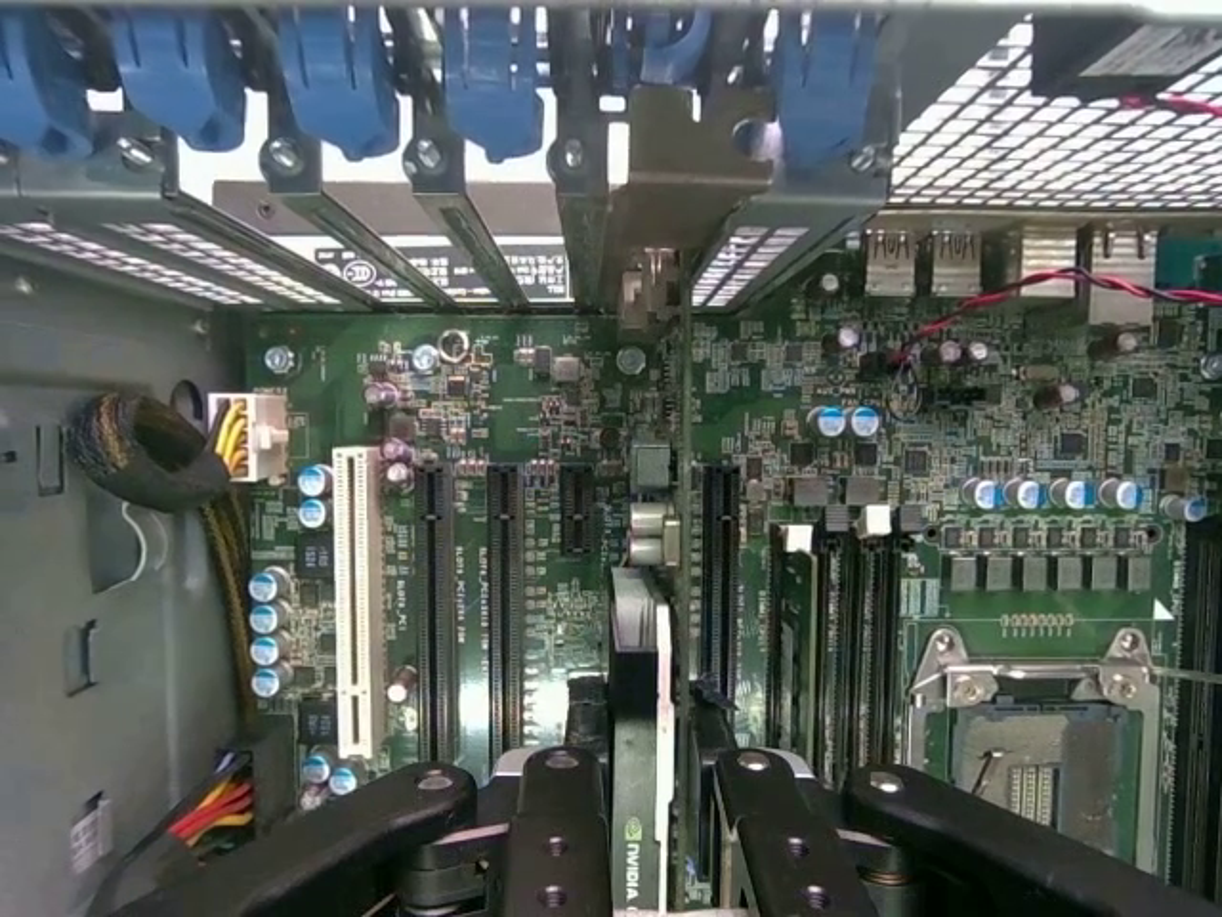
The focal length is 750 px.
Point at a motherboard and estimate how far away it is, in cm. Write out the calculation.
Pixel: (923, 562)
Endpoints: (255, 517), (1199, 590)
Span in the image = sqrt((1199 - 255)**2 + (590 - 517)**2) = 947 px
True span ~ 27.8 cm
Depth = focal length * true span / span in the image = 750 * 27.8 / 947 = 22.0 cm
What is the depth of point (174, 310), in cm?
19.0
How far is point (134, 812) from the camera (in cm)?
17.6
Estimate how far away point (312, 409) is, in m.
0.21
